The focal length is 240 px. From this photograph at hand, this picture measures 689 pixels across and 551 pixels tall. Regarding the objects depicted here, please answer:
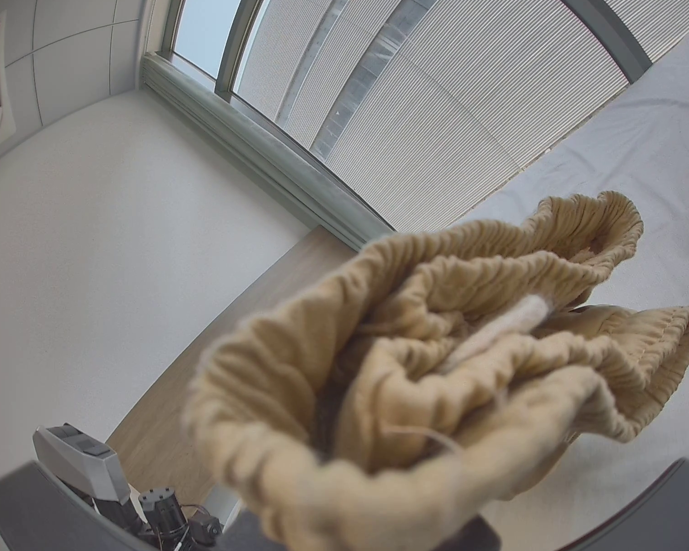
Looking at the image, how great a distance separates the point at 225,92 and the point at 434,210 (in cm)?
156.4

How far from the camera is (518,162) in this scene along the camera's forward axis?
2.557 ft

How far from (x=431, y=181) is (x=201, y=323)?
47.87 inches

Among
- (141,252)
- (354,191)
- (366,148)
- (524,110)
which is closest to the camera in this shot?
(524,110)

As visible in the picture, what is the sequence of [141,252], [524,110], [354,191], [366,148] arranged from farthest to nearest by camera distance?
1. [354,191]
2. [366,148]
3. [141,252]
4. [524,110]

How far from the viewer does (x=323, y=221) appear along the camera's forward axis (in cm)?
132.9

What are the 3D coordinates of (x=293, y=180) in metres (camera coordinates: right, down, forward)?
(-0.278, -0.516, 1.216)

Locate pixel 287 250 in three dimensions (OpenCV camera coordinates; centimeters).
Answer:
(-32.0, -14.1, 128.9)

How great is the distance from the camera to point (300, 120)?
1.205 metres

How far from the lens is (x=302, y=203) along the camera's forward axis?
4.288 feet

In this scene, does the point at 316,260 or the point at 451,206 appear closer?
the point at 451,206

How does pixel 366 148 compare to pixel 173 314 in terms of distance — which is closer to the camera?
pixel 173 314

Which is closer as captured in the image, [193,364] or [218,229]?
[193,364]

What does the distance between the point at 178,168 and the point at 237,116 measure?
1.513 feet

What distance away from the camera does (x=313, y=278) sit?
3.886 ft

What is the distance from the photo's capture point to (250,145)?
119.4 centimetres

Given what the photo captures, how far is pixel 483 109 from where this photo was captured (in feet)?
2.446

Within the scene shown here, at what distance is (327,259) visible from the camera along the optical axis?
4.202 feet

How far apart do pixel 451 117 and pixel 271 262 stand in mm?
1100

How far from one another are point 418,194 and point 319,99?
0.733 meters

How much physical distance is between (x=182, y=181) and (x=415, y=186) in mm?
1290

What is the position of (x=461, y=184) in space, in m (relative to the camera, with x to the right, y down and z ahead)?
(0.537, -0.424, 0.972)

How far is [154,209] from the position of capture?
1.006 m
